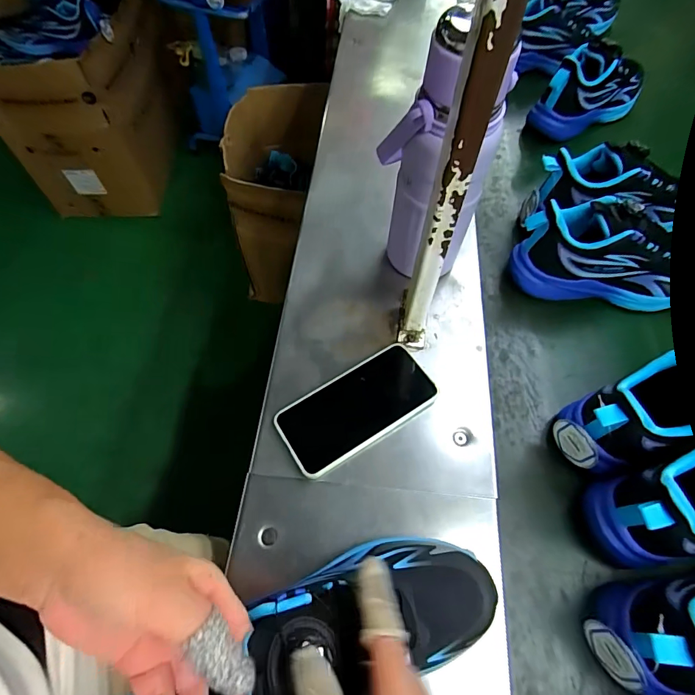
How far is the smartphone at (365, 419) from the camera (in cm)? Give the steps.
Edge pixels: (289, 452), (424, 371)
Physical size across the line of sight ≈ 16.2 cm
Apparent size = √((424 - 289)² + (452 - 371)²) = 157 px
Focal length ≈ 410 px
Distance = focal length · physical size / apparent size = 410 · 16.2 / 157 = 42.3 cm
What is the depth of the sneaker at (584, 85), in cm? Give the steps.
Edge pixels: (616, 44), (553, 141)
Physical size across the line of sight ≈ 19.3 cm
Apparent size = √((616 - 553)² + (141 - 44)²) = 116 px
Distance = focal length · physical size / apparent size = 410 · 19.3 / 116 = 68.2 cm
